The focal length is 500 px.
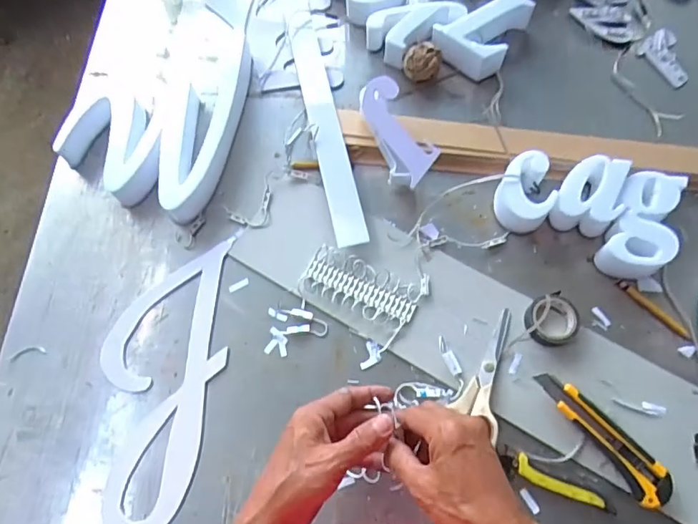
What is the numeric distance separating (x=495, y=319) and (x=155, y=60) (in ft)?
1.984

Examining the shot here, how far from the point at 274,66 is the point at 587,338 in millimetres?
555

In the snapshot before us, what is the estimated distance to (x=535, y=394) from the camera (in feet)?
1.794

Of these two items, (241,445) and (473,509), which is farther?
(241,445)

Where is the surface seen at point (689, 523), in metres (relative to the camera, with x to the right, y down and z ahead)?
(0.341, 0.262, 0.498)

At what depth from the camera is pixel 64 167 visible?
0.676 meters

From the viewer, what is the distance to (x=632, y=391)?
546 millimetres

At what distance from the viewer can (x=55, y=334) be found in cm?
59.8

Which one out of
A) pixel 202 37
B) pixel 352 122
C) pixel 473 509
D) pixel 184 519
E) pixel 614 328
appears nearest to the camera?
pixel 473 509

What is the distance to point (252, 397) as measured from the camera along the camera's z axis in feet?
1.844

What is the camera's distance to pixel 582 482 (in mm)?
513

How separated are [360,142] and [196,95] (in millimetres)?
245

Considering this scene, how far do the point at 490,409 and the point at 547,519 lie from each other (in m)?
0.120

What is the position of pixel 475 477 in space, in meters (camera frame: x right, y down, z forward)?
(0.093, 0.158, 0.365)

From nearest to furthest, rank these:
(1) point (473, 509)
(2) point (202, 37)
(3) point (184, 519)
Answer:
1. (1) point (473, 509)
2. (3) point (184, 519)
3. (2) point (202, 37)

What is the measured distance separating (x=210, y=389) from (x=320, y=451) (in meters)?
0.216

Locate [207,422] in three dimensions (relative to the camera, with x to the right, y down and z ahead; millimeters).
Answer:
(-157, 179, 553)

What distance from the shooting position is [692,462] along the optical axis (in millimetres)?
515

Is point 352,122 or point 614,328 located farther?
point 352,122

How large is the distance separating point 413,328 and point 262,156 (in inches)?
12.04

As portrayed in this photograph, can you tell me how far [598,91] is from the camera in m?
0.694

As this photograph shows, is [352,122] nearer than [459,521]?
No

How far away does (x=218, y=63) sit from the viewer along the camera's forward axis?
0.728 m
